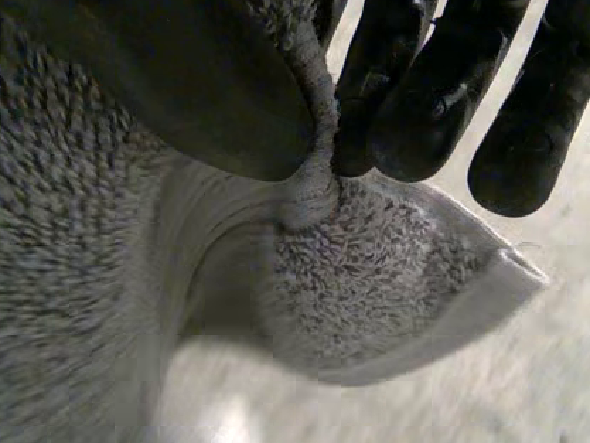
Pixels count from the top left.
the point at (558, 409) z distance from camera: 52.4 cm
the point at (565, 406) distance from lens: 52.5 cm
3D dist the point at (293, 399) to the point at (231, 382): 6.5 cm
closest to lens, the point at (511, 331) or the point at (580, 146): The point at (511, 331)
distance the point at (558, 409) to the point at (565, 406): 0.8 cm
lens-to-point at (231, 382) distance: 56.4 cm
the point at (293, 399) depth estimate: 55.2 cm
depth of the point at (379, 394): 54.6 cm
